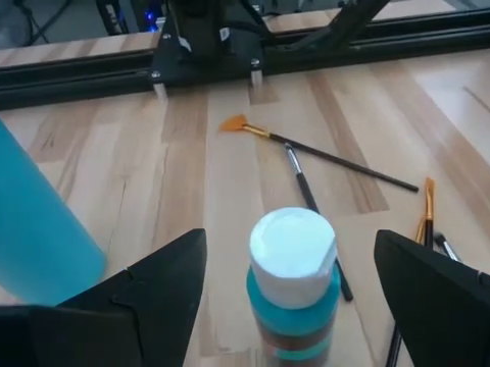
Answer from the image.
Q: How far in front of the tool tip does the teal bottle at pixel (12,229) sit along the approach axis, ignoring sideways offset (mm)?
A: Looks like 36 mm.
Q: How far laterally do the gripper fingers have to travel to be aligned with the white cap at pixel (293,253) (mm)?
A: 3 mm left.
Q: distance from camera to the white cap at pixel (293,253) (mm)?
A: About 99 mm.
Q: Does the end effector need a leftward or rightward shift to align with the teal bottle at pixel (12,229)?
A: From what I can see, left.
